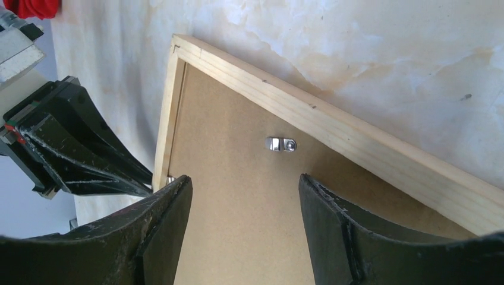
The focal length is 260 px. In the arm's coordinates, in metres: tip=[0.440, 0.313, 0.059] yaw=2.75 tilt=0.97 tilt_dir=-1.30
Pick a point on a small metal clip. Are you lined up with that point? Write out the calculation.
Small metal clip: pixel (277, 143)
Spot straight below the gripper: (278, 169)
Error right in the picture ≈ 0.003 m
Error up in the picture ≈ 0.019 m
Picture right, in the arm's axes = (cos(yaw), sin(yaw)) = (cos(2.75), sin(2.75)) = (-0.924, 0.382)
Picture up, in the arm's axes = (-sin(yaw), cos(yaw)) = (-0.382, -0.924)
Move = error right · picture right + error up · picture up = 0.003 · (-0.924, 0.382) + 0.019 · (-0.382, -0.924) = (-0.010, -0.016) m
Target = tip + move = (0.440, 0.313) + (-0.010, -0.016) = (0.430, 0.297) m
Length of the move = √((-0.010)² + (-0.016)²) = 0.019 m
Lined up (within 0.02 m)? 0.019 < 0.02, so yes
